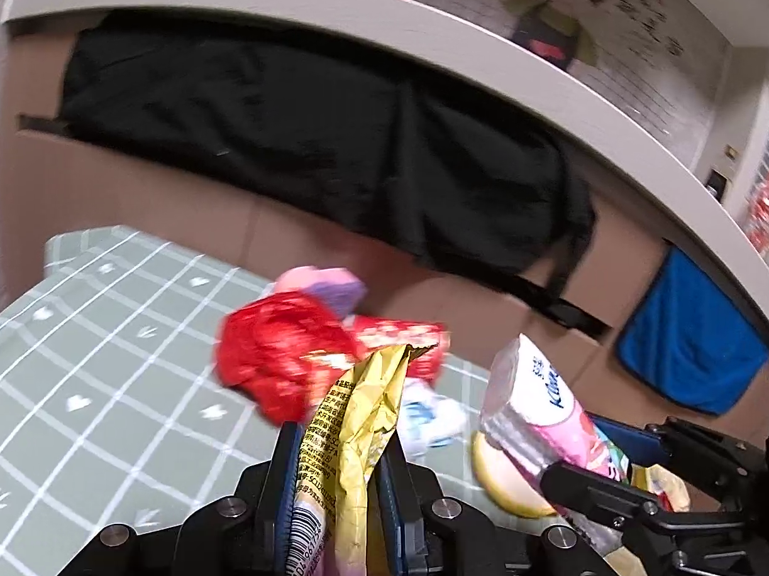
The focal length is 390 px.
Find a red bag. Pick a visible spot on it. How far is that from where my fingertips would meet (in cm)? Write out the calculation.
Where the fingertips would meet: pixel (336, 432), depth ≈ 13.1 cm
Red bag: pixel (266, 342), depth ≈ 27.1 cm
Ahead = object depth − fingertip depth = 27.1 − 13.1 = 14.0 cm
Right of the fingertips ≈ -4.9 cm
Down from the fingertips ≈ -2.7 cm
Straight-line distance = √(ahead² + right² + down²) = √(14.0² + (-4.9)² + (-2.7)²) = 15.1 cm
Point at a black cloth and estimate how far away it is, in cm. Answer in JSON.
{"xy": [365, 138], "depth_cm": 32.4}
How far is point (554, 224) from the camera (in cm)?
33.0
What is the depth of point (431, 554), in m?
0.07
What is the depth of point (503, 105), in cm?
29.2
